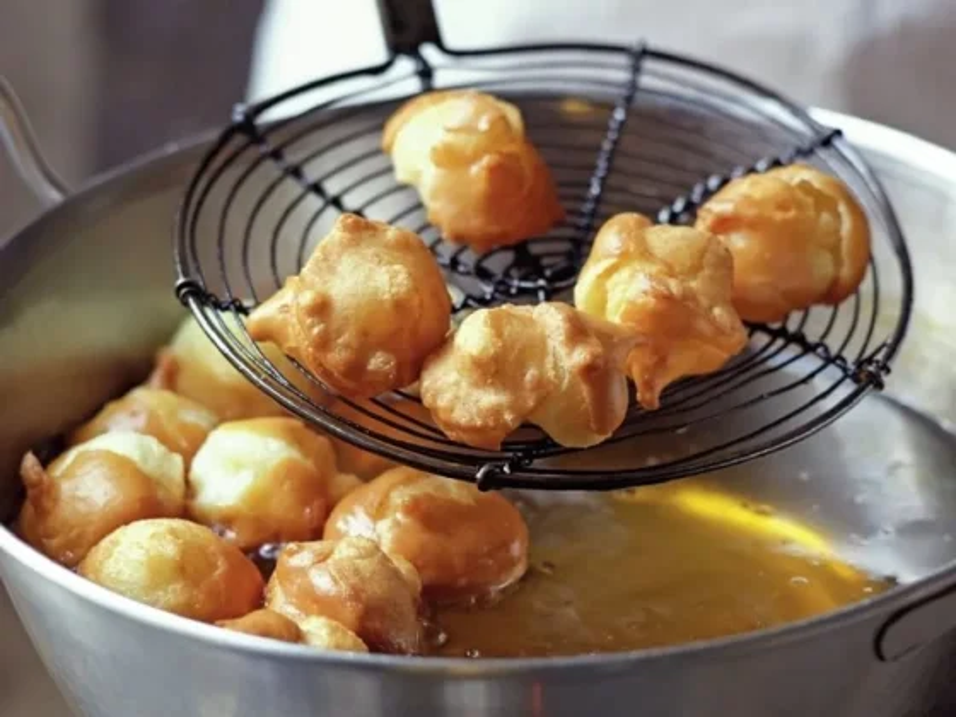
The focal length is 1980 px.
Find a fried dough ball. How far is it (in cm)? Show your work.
Pixel: (530, 376)
Endpoints: (422, 384), (623, 367)
Apparent span = √((623 - 422)² + (384 - 367)²) = 202 px
Actual span ≈ 4.2 cm
Depth = focal length × actual span / apparent span = 1980 × 4.2 / 202 = 41.2 cm
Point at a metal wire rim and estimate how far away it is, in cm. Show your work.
Pixel: (594, 168)
Endpoints: (190, 193), (907, 296)
Apparent span = √((907 - 190)² + (296 - 193)²) = 724 px
Actual span ≈ 19.4 cm
Depth = focal length × actual span / apparent span = 1980 × 19.4 / 724 = 53.1 cm
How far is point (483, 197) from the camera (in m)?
0.469
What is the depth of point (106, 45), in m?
0.707
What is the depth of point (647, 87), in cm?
54.3
